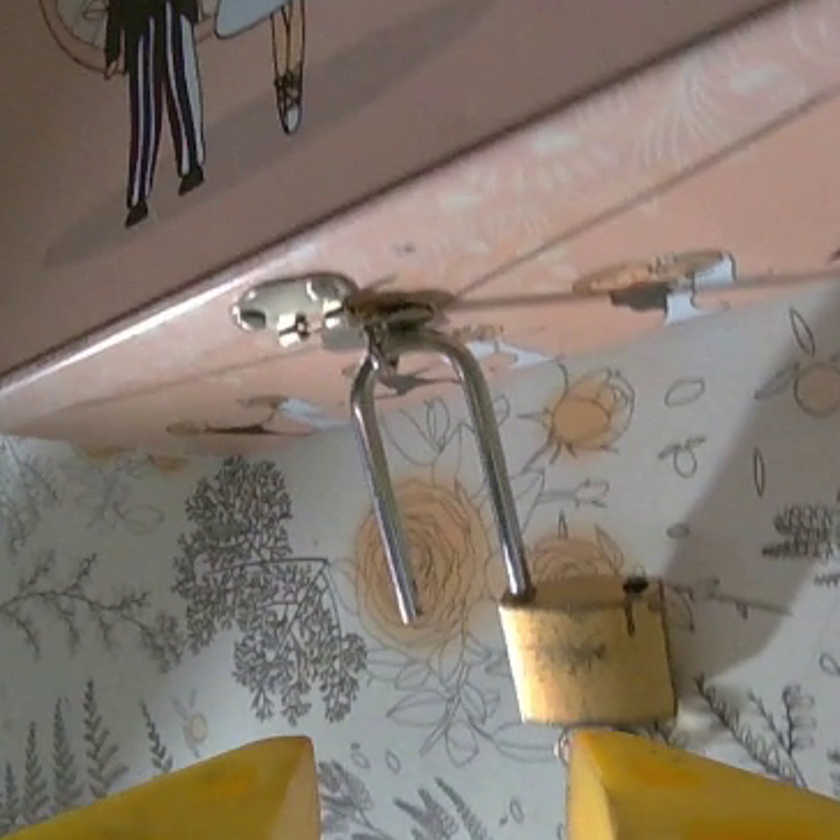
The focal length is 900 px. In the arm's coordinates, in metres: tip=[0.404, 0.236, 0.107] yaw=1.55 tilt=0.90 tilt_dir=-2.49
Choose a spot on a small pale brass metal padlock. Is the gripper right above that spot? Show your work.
Small pale brass metal padlock: pixel (587, 649)
Spot straight below the gripper: (746, 713)
Error right in the image ≈ -0.020 m
Error up in the image ≈ 0.013 m
Image right, in the arm's axes = (cos(yaw), sin(yaw)) = (cos(1.55), sin(1.55)) = (0.021, 1.000)
Image up, in the arm's axes = (-sin(yaw), cos(yaw)) = (-1.000, 0.021)
Move = error right * image right + error up * image up = -0.020 * (0.021, 1.000) + 0.013 * (-1.000, 0.021) = (-0.013, -0.020) m
Goal = tip + move = (0.404, 0.236) + (-0.013, -0.020) = (0.391, 0.216) m
Length of the move = sqrt((-0.013)^2 + (-0.020)^2) = 0.024 m
Lined up (within 0.02 m)? 0.024 >= 0.02, so no
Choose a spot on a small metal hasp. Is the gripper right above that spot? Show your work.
Small metal hasp: pixel (298, 308)
Spot straight below the gripper: (746, 713)
Error right in the image ≈ -0.037 m
Error up in the image ≈ 0.065 m
Image right, in the arm's axes = (cos(yaw), sin(yaw)) = (cos(1.55), sin(1.55)) = (0.021, 1.000)
Image up, in the arm's axes = (-sin(yaw), cos(yaw)) = (-1.000, 0.021)
Move = error right * image right + error up * image up = -0.037 * (0.021, 1.000) + 0.065 * (-1.000, 0.021) = (-0.066, -0.036) m
Goal = tip + move = (0.404, 0.236) + (-0.066, -0.036) = (0.338, 0.200) m
Length of the move = sqrt((-0.066)^2 + (-0.036)^2) = 0.075 m
Lined up (within 0.02 m)? 0.075 >= 0.02, so no
